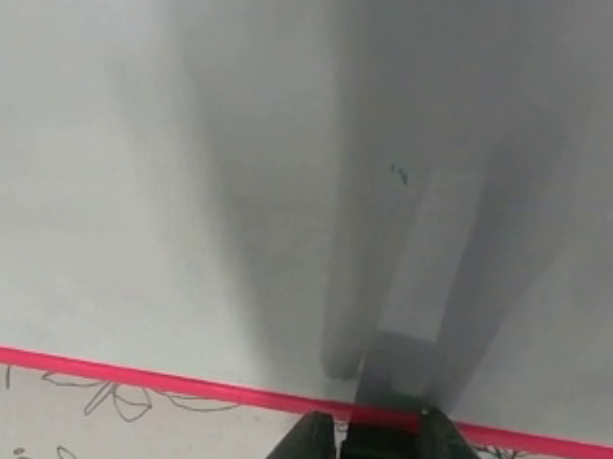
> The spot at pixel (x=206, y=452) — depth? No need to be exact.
Around 18 cm.
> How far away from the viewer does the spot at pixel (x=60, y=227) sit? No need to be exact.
It's about 14 cm away.
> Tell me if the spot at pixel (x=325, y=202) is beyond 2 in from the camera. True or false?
True.
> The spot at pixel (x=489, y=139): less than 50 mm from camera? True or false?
False.
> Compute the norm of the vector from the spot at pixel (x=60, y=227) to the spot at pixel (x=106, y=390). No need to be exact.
About 6 cm, straight-line.
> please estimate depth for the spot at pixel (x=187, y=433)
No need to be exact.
18 cm or so.
